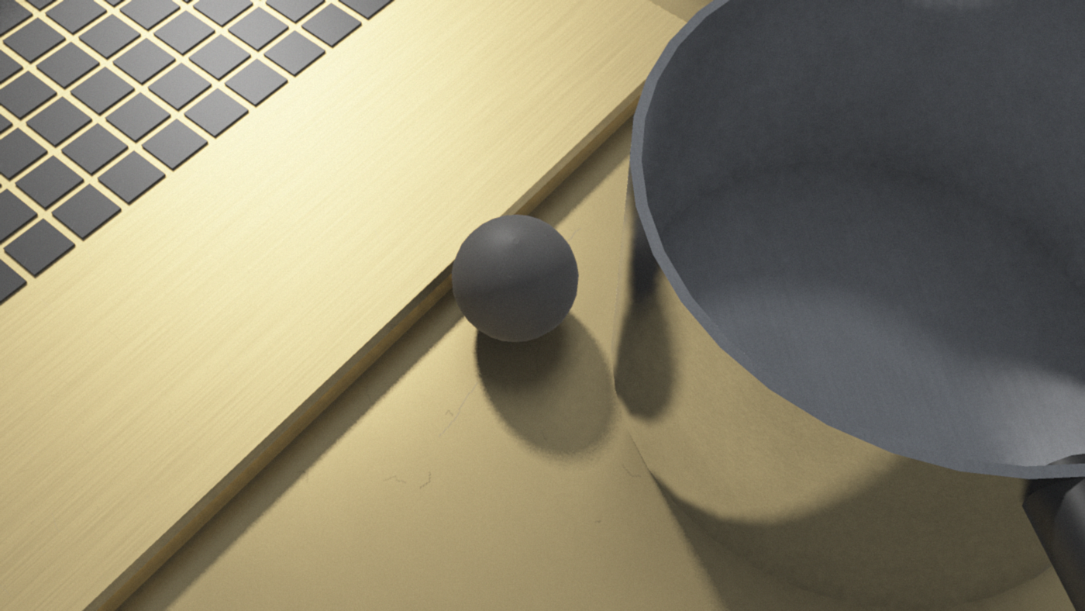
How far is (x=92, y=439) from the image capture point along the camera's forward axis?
0.344 metres

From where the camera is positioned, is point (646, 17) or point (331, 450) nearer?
point (331, 450)

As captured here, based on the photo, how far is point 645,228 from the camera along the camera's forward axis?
11.32 inches

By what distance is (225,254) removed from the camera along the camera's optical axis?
380 millimetres

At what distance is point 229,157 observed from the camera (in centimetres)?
40.2

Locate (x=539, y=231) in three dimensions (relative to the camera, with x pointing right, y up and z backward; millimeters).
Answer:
(-1, 22, -357)

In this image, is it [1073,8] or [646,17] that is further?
[646,17]

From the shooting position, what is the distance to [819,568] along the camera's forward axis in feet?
1.055

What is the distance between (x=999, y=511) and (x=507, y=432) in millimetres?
148

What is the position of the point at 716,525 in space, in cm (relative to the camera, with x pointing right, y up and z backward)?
(5.0, -6.3, -33.6)

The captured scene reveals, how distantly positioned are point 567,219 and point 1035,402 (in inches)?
6.39

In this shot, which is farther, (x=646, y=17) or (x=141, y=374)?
(x=646, y=17)

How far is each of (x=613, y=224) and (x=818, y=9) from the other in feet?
0.324

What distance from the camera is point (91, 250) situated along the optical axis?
1.246 feet

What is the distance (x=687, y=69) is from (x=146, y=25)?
0.214 m

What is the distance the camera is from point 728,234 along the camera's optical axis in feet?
1.314

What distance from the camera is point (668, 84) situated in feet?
1.077
